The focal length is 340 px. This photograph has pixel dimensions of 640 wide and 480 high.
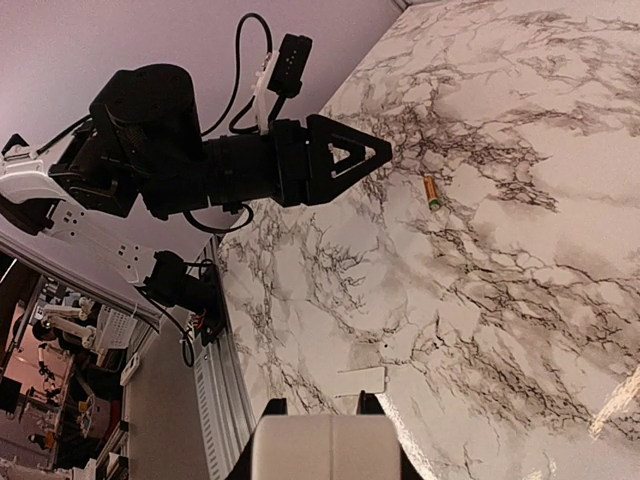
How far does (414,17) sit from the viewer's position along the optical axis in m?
0.58

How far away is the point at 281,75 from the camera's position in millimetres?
257

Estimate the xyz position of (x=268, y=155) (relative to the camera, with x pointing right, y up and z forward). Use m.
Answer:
(-0.034, 0.064, 0.261)

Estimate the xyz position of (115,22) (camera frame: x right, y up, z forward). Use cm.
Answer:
(-39.3, 43.0, 51.8)

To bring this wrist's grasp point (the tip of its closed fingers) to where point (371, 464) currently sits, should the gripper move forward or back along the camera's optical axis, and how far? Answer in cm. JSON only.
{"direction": "back", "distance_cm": 3.3}

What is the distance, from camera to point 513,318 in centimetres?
22.2

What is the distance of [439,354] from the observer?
0.26m

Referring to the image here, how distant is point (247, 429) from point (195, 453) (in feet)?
0.48

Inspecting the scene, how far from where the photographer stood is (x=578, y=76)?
0.25 m

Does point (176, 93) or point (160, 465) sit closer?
point (176, 93)

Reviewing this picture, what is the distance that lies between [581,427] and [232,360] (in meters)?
0.45

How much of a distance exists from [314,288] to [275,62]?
10.55 inches

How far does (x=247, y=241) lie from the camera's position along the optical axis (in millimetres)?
645

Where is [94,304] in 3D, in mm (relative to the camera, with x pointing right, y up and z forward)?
(-868, -267, 1170)

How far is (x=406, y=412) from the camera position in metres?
0.25

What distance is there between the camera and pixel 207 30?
59.5cm

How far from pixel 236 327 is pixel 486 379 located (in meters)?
0.40

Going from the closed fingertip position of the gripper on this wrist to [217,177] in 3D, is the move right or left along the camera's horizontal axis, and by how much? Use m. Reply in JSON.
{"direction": "left", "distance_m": 0.074}

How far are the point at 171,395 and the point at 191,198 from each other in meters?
0.51

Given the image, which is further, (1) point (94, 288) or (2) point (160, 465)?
(1) point (94, 288)

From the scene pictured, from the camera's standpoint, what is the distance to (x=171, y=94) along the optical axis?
0.18m

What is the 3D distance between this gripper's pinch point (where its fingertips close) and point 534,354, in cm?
18.7

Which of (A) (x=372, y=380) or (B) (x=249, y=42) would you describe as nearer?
(A) (x=372, y=380)

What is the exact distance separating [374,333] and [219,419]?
28.1 centimetres

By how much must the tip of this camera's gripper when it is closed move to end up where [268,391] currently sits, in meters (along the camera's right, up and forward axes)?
(-0.056, -0.138, 0.299)

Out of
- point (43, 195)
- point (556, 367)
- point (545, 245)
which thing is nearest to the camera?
point (556, 367)

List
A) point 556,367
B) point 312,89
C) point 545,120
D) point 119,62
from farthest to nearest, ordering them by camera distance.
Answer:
point 312,89, point 119,62, point 545,120, point 556,367
